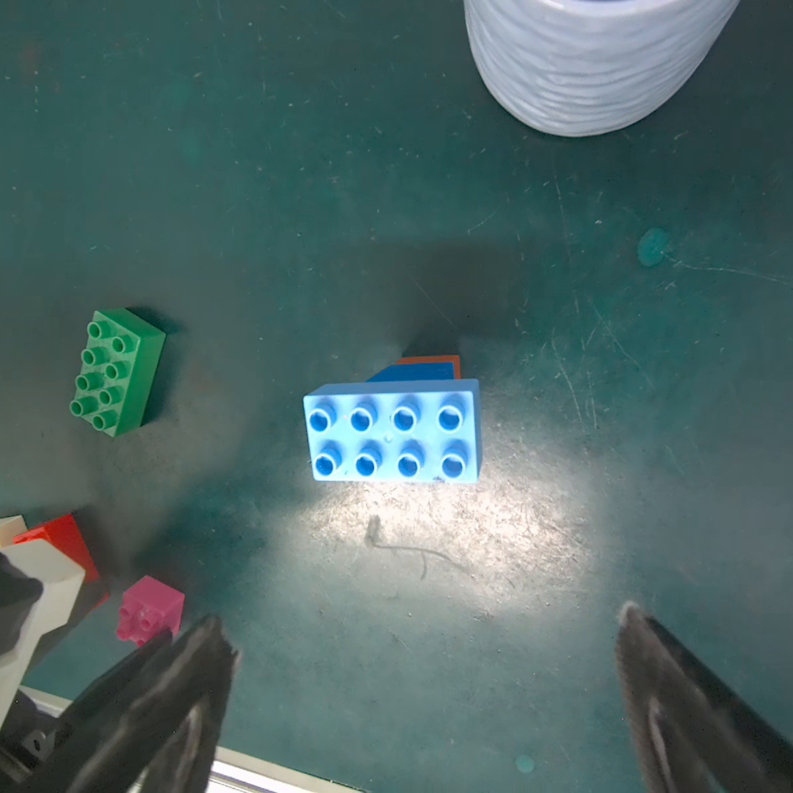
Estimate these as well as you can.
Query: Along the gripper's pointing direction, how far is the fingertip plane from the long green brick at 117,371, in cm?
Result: 17.3 cm
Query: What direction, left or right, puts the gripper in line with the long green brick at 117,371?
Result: Left
